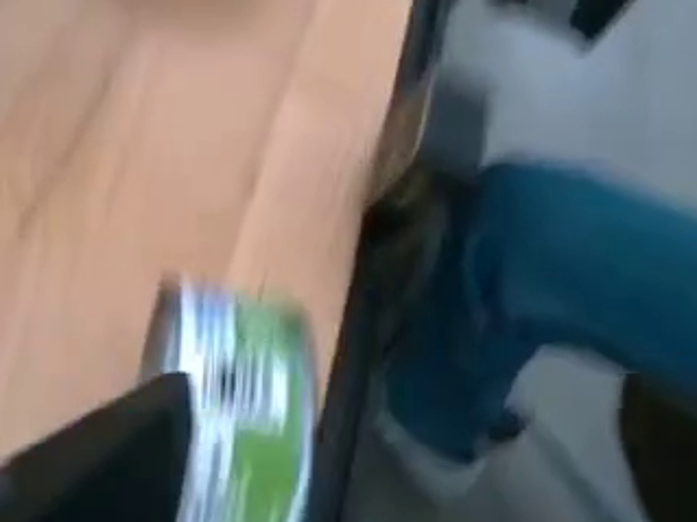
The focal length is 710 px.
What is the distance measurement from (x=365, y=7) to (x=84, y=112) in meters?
0.159

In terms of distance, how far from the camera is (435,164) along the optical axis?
25.5cm

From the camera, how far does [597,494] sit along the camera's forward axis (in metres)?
1.182

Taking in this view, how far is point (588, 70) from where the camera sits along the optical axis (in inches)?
66.82

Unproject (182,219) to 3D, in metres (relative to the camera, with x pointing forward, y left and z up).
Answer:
(0.267, 0.063, 0.016)

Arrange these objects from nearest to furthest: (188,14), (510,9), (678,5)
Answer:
(188,14), (510,9), (678,5)

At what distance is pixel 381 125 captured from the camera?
0.327 metres

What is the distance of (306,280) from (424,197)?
0.181 feet

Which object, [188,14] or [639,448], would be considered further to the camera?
[188,14]

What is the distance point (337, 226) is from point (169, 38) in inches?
4.35

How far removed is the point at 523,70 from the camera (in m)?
1.603

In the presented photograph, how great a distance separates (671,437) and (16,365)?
0.196 meters

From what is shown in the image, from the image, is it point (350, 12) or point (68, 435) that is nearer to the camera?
point (68, 435)

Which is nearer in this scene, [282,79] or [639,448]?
[639,448]

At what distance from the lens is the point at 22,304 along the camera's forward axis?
22.9 centimetres

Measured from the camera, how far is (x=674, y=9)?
6.519 ft

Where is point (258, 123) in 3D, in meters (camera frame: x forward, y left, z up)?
(0.302, 0.038, 0.058)

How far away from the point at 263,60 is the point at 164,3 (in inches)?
1.95

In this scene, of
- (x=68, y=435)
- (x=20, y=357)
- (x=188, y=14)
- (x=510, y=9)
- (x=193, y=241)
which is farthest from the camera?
(x=510, y=9)

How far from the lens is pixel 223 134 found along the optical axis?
29.3 centimetres

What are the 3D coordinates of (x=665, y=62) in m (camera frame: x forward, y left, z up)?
(1.844, -0.812, 0.509)

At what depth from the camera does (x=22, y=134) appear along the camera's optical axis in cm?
25.8
